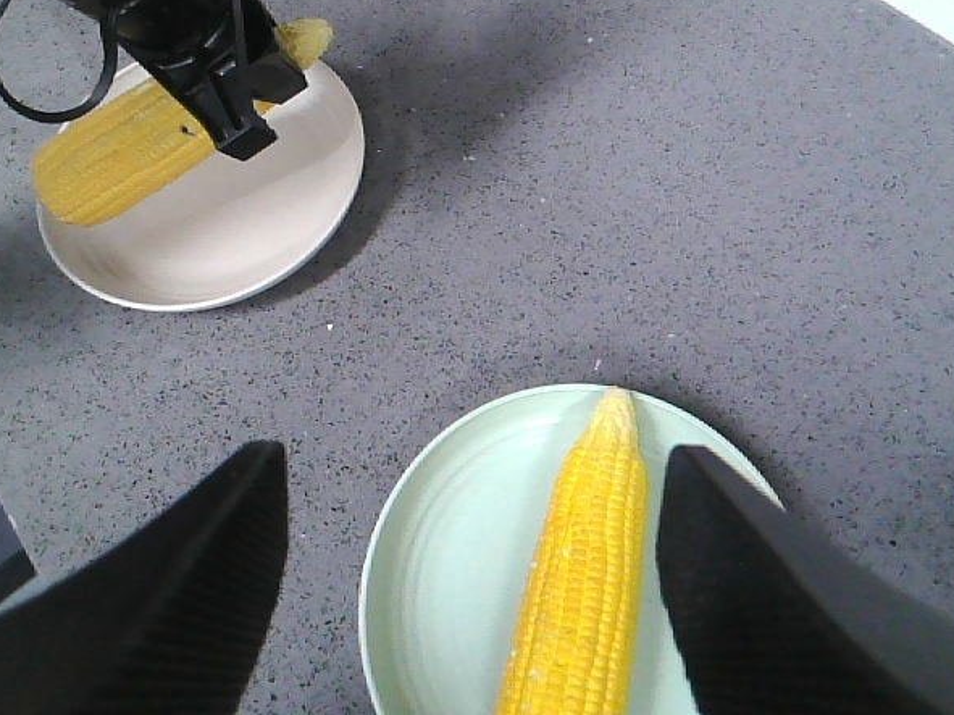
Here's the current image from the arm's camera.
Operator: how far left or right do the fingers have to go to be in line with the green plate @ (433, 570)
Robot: 1.9 cm left
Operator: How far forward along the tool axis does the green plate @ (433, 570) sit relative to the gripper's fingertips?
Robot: 19.6 cm
